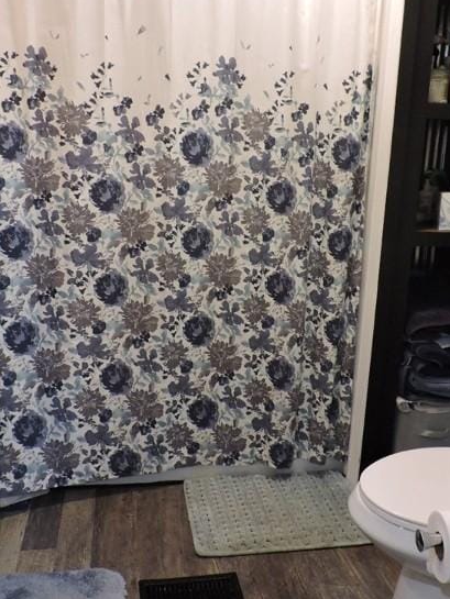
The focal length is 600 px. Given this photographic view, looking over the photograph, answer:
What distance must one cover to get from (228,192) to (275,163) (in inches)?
7.6

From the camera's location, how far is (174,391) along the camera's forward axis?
7.23 ft

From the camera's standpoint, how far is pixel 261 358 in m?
2.23

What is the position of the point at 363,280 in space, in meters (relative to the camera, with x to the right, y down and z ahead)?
(0.49, -0.07, 2.13)

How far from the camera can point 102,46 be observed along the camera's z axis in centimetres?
185

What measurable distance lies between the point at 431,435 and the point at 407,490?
2.32 ft

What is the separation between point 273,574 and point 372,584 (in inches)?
11.7

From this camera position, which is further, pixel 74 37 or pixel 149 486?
pixel 149 486

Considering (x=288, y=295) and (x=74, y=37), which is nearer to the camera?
(x=74, y=37)

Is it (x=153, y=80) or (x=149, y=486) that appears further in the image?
(x=149, y=486)

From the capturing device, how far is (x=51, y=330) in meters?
2.04

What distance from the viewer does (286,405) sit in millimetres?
2285

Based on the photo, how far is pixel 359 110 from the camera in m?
2.04

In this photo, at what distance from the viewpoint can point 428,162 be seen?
7.16 feet

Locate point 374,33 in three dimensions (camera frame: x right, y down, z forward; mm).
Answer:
(511, -909, 1987)

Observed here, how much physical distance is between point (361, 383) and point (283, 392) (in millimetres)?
295

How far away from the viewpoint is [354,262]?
2146 millimetres

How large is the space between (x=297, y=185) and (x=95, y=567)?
4.58 feet

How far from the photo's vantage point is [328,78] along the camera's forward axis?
2.02 meters

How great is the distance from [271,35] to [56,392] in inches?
56.2

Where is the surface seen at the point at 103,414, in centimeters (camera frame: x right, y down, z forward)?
(-43, 41, 216)
